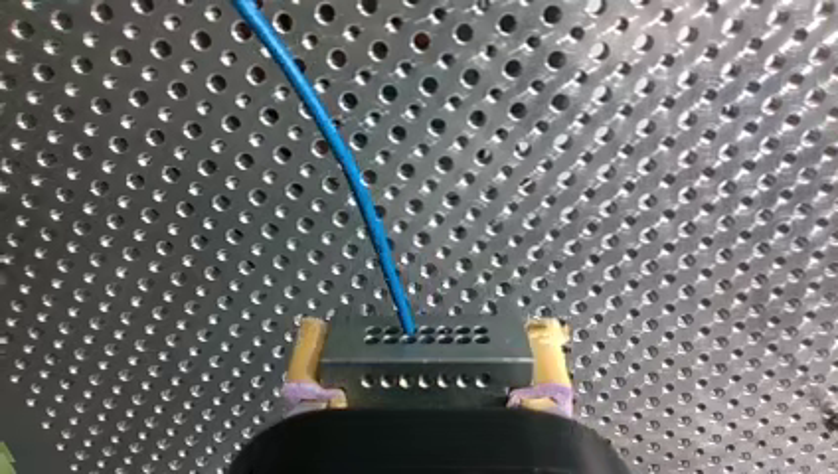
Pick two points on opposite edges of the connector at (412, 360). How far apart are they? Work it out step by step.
Actual size ≈ 4.0 cm
Edge pixels: (319, 360), (532, 360)
Size in the image = 532 - 319 = 213 px
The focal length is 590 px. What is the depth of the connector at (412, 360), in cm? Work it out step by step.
Distance = focal length × actual size / size in the image = 590 × 4.0 / 213 = 11.1 cm
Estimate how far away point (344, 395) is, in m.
0.11
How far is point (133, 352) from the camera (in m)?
0.36
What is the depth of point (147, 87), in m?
0.29
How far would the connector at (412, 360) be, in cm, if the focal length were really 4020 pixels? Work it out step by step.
Distance = focal length × actual size / size in the image = 4020 × 4.0 / 213 = 75.5 cm
